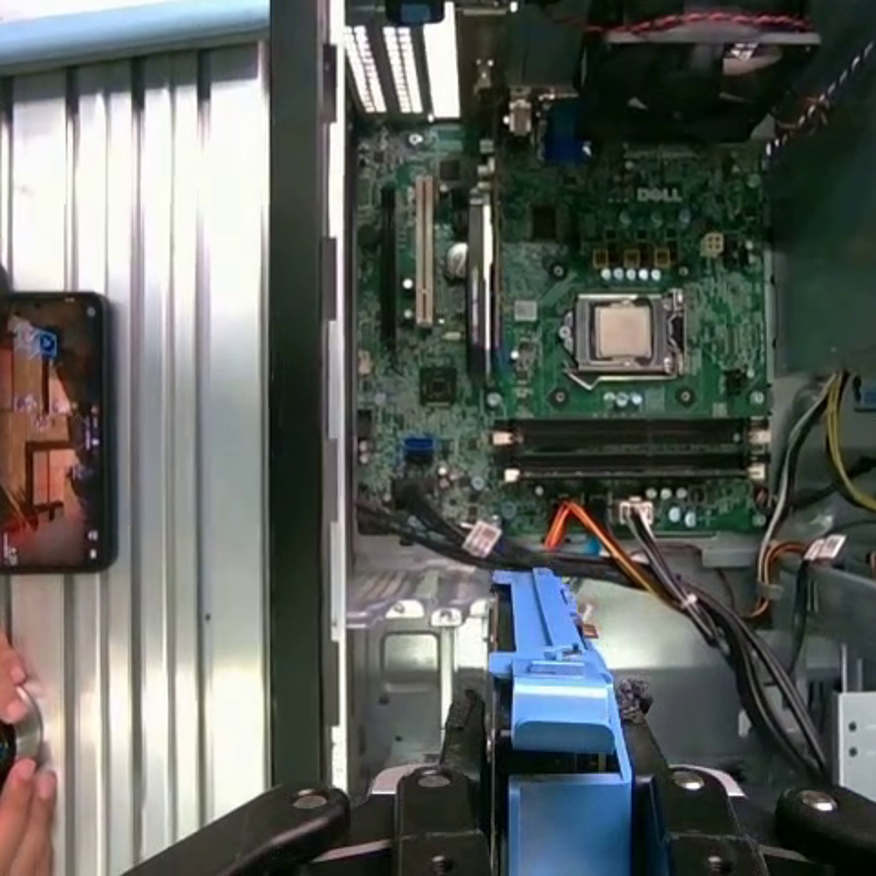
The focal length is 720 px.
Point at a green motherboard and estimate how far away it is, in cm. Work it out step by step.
Pixel: (610, 311)
Opposite edges: (358, 331), (765, 331)
Apparent size = 765 - 358 = 407 px
True size ~ 24.2 cm
Distance from the camera = focal length * true size / apparent size = 720 * 24.2 / 407 = 42.8 cm
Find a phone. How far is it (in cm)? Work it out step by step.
Pixel: (42, 411)
Opposite edges: (40, 294), (45, 572)
Apparent size = sqrt((45 - 40)**2 + (572 - 294)**2) = 278 px
True size ~ 16.3 cm
Distance from the camera = focal length * true size / apparent size = 720 * 16.3 / 278 = 42.2 cm
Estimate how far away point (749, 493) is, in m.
0.43
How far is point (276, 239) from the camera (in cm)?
26.6
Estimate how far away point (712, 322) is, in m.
0.43
